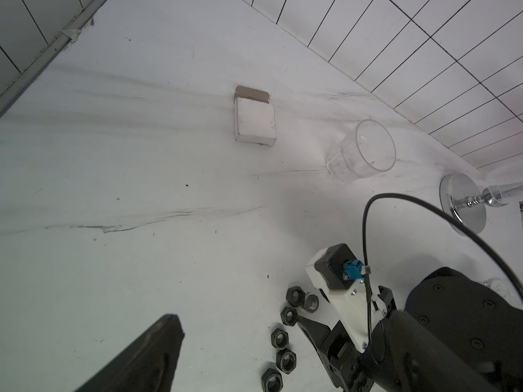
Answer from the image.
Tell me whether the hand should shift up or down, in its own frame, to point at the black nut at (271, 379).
down

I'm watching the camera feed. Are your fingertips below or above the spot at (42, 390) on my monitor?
above

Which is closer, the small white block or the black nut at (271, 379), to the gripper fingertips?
black nut

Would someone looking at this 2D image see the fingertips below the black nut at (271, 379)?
no

